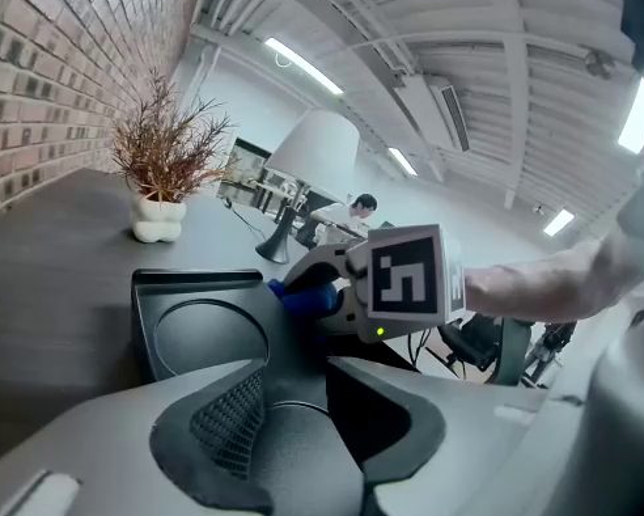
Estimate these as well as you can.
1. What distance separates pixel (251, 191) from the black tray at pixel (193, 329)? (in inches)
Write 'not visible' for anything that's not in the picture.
148.4
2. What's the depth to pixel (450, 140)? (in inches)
98.7
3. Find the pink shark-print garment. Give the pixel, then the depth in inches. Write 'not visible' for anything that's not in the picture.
not visible
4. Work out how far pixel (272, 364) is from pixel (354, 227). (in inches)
73.6
